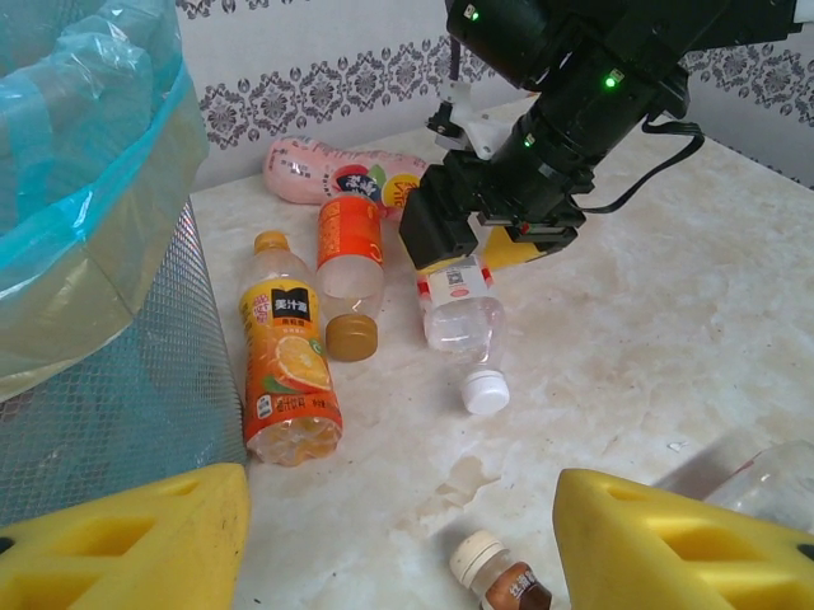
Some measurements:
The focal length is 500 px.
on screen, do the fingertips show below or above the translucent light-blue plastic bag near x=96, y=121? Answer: Below.
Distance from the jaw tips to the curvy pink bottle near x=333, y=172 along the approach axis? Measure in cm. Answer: 44.2 cm.
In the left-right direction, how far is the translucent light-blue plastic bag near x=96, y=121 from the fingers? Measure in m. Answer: Left by 0.071 m.
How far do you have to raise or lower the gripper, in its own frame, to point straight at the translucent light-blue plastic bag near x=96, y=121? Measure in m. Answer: Up by 0.061 m.
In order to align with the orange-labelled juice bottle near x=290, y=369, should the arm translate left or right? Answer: Left.
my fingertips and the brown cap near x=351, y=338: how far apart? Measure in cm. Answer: 28.6 cm.
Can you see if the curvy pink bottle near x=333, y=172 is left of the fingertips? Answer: Yes.
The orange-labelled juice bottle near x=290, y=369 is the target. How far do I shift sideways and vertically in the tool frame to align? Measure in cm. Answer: Left by 7.3 cm, then down by 10.7 cm.
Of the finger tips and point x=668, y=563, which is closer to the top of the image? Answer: The finger tips.
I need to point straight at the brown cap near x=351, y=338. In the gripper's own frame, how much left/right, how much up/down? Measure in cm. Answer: Left by 3.8 cm, then down by 11.4 cm.
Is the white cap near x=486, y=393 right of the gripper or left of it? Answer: Right.
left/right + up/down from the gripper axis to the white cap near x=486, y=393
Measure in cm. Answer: Right by 5.9 cm, then down by 13.3 cm.
